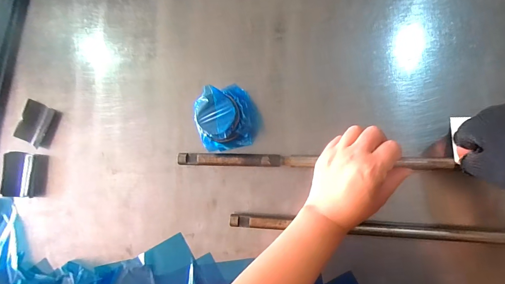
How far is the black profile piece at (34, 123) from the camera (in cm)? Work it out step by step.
Opposite edges: (42, 103), (26, 141)
Actual size ≈ 6.0 cm
Size in pixels = √((42 − 26)² + (141 − 103)²) = 41 px
Focal length ≈ 300 px
Distance = focal length × actual size / size in pixels = 300 × 6.0 / 41 = 43.9 cm
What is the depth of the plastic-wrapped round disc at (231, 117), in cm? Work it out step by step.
Opposite edges: (193, 117), (261, 117)
Actual size ≈ 8.4 cm
Size in pixels = 261 − 193 = 68 px
Distance = focal length × actual size / size in pixels = 300 × 8.4 / 68 = 37.1 cm
